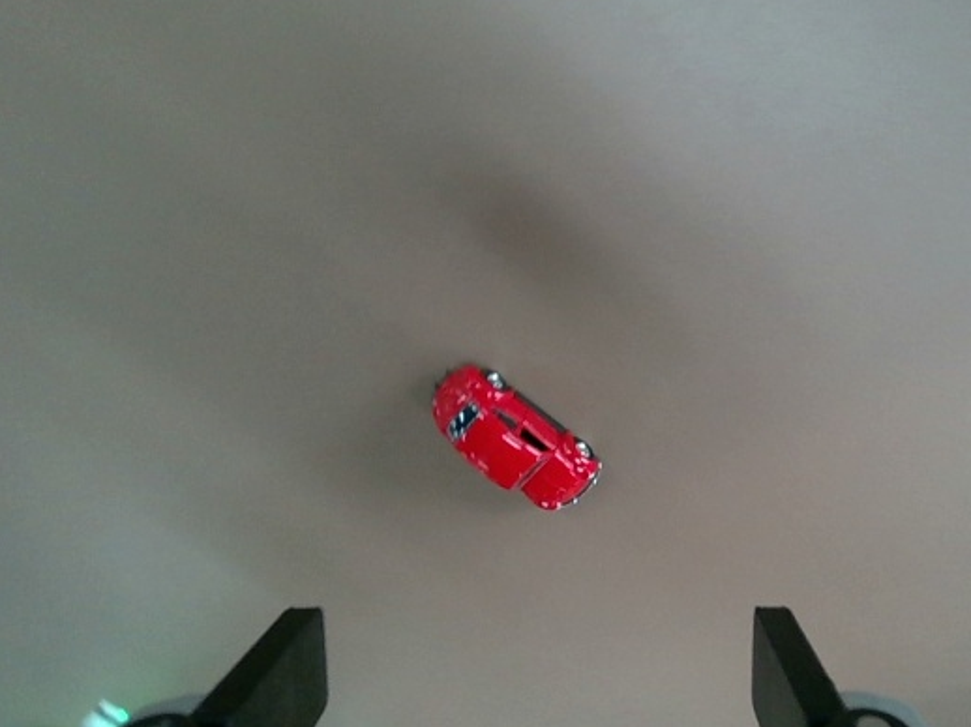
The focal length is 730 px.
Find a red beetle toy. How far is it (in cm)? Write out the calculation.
Position in the image: (503, 433)
Endpoints: (439, 382), (580, 494)
Apparent size = √((580 − 439)² + (494 − 382)²) = 180 px
Physical size ≈ 10.6 cm
Distance from the camera = focal length × physical size / apparent size = 730 × 10.6 / 180 = 43.0 cm
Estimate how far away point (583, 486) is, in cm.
43.6
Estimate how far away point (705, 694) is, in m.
0.52
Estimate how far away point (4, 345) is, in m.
0.43
